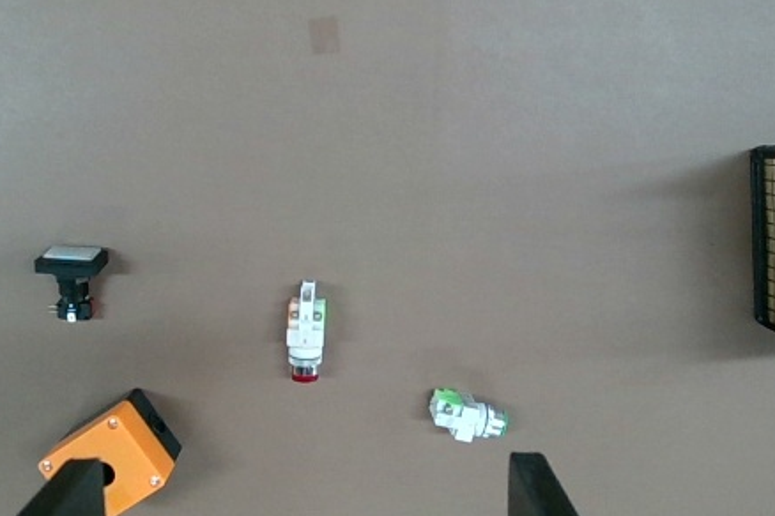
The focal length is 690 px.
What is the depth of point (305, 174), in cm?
58.4
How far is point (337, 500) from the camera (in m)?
0.621
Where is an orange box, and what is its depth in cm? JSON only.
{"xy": [126, 435], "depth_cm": 54.2}
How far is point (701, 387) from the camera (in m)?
0.615
